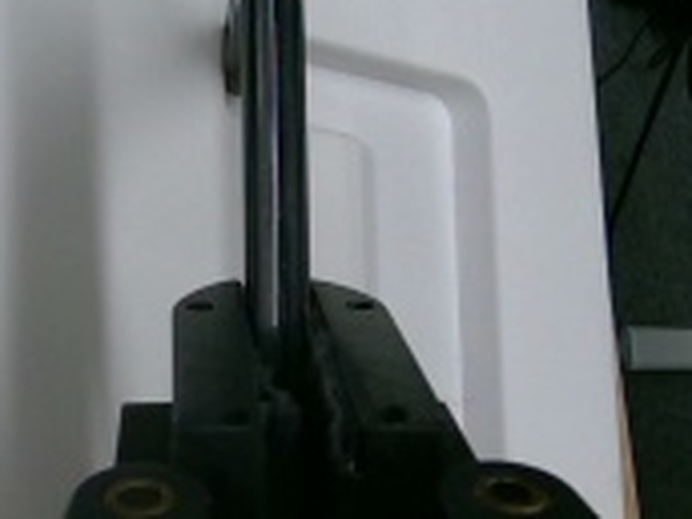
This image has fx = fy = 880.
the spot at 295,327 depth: 100 mm
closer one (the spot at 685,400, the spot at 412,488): The spot at 412,488
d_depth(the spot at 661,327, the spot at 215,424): 1396 mm
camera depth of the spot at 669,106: 1577 mm
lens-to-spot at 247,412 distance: 79 mm
